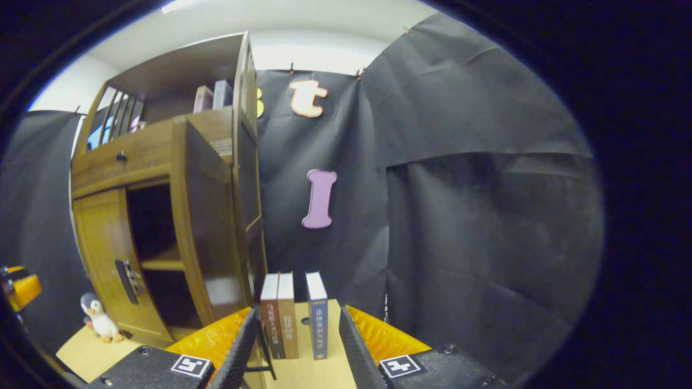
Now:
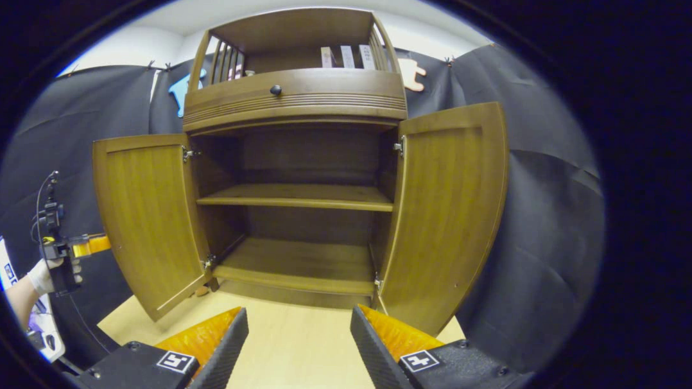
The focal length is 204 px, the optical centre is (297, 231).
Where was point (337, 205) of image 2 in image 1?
[176, 265]
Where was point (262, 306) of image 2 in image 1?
hidden
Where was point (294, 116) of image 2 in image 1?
[133, 181]
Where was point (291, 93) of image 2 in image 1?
[131, 157]
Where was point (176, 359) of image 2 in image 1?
on the gripper
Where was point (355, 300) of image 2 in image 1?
hidden
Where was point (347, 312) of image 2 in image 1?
hidden
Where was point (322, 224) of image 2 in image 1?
hidden
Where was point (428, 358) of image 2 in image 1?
on the gripper
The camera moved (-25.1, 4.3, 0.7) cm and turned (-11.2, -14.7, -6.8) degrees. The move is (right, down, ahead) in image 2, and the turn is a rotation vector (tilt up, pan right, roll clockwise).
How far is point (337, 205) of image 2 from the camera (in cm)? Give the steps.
Same point in image 1: (176, 265)
Lens distortion: too large to triangulate
Estimated depth ≈ 44.6 cm
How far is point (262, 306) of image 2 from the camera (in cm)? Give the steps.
Same point in image 1: hidden, so can't triangulate
Estimated depth ≈ 61.9 cm
